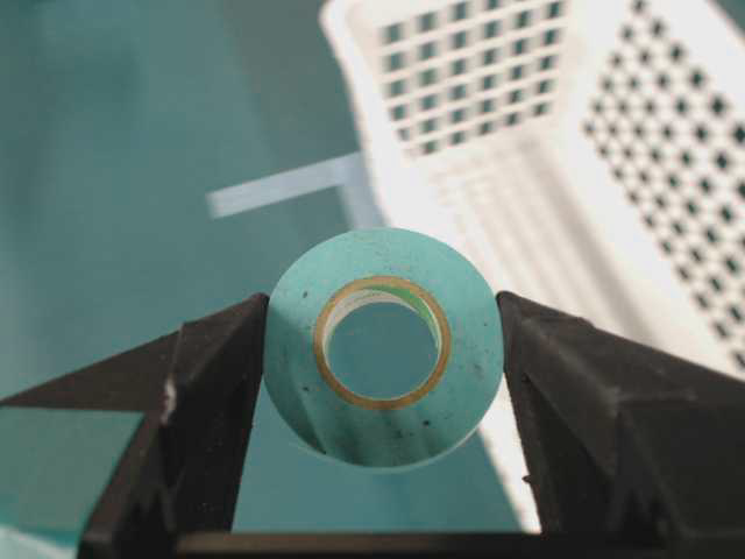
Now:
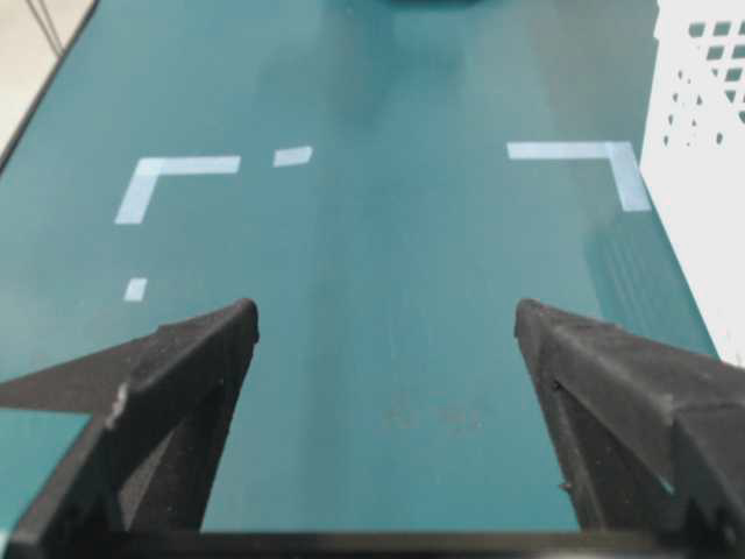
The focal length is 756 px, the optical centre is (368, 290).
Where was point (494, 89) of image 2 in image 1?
[180, 107]
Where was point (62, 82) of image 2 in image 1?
out of view
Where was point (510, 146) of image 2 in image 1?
[214, 197]
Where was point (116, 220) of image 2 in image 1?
out of view
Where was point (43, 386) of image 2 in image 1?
on the gripper
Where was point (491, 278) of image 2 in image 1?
hidden
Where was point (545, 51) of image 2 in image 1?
[236, 28]
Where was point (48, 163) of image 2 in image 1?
out of view
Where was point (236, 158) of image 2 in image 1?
out of view
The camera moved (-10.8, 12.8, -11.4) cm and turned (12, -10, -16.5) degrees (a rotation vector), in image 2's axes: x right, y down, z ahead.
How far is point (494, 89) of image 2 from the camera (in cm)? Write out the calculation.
Match in image 1: (180, 107)
Lens distortion: small
Corrected for the turn = (180, 107) rotated by (-12, 10, 16.5) degrees = (352, 245)
Parallax in y = 245 - 89 = 156 px
Pixels from centre = 245 - 290 = -45 px
Depth = (focal length × move down - pixels from centre × move ahead) / parallax = (756 × 12.8 - (-45) × (-11.4)) / 156 = (9676.8 - 513) / 156 = 9163.8 / 156 = 58.7 cm
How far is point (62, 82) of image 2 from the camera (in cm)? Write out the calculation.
Match in image 1: out of view, so can't triangulate
Estimated depth ≈ 62.9 cm
